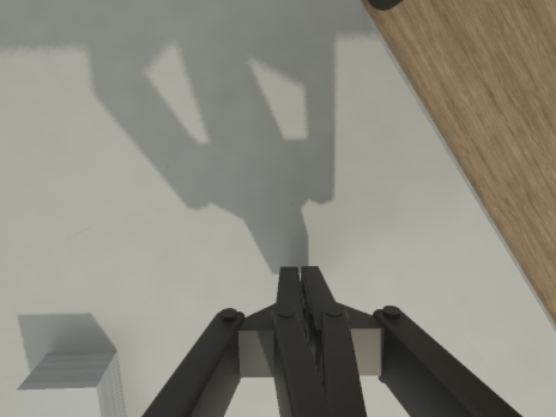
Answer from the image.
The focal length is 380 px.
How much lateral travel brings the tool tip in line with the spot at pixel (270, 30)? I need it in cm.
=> left: 1.0 cm
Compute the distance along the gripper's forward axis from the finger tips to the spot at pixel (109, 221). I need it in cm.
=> 0.7 cm
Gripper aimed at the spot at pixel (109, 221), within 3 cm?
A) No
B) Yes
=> A)
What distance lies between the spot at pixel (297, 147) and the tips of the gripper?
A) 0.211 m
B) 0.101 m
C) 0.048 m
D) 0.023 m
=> C)
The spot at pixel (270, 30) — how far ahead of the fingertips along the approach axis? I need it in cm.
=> 0.8 cm
